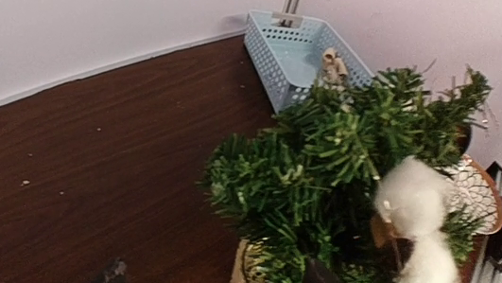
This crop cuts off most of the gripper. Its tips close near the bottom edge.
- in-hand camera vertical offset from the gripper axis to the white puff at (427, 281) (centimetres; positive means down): 2.8
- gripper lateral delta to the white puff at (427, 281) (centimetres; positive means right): 9.7
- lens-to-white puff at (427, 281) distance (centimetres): 10.8
